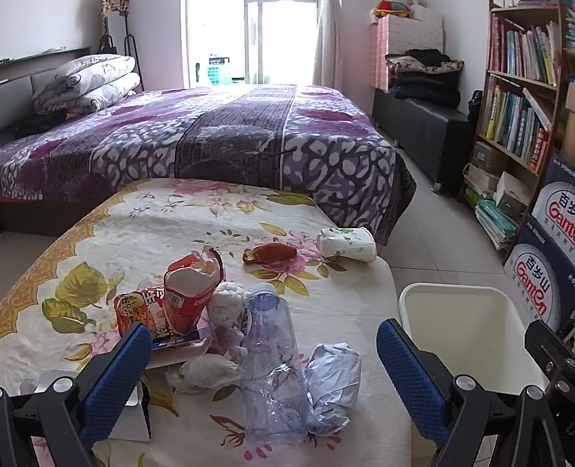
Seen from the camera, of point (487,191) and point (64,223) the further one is point (487,191).
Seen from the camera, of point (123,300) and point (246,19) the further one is point (246,19).
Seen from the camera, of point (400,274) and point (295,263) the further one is point (400,274).
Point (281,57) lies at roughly 89 inches from the camera.
